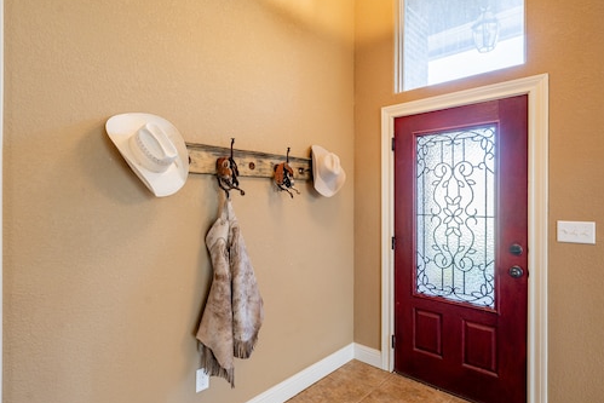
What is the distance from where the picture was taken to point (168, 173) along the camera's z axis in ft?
4.83

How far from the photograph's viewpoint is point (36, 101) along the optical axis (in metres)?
1.22

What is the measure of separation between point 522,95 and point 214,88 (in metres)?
1.80

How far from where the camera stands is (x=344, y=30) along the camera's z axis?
255 cm

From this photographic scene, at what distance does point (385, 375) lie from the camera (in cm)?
244

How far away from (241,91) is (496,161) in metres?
1.63

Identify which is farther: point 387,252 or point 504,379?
point 387,252

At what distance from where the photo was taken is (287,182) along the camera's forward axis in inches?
79.4

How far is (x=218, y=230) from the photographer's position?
168 cm

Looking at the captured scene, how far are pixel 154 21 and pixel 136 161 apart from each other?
708mm

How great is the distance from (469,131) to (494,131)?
0.15 metres

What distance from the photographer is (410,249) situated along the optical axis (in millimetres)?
2357

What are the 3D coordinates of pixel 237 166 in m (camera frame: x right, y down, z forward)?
(-0.36, -0.20, 1.82)

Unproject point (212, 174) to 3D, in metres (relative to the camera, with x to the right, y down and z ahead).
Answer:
(-0.47, -0.14, 1.73)

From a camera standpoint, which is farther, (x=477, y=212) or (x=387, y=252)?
(x=387, y=252)

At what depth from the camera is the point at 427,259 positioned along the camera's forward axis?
230 centimetres

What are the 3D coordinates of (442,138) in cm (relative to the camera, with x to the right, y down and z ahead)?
(99, -44, 220)

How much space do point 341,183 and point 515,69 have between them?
1.28 metres

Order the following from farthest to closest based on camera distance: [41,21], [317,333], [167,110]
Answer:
[317,333], [167,110], [41,21]

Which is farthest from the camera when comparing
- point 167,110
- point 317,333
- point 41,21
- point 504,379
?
point 317,333

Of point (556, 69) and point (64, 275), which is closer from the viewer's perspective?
point (64, 275)

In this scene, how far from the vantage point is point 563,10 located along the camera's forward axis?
1.74m

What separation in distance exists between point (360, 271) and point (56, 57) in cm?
231
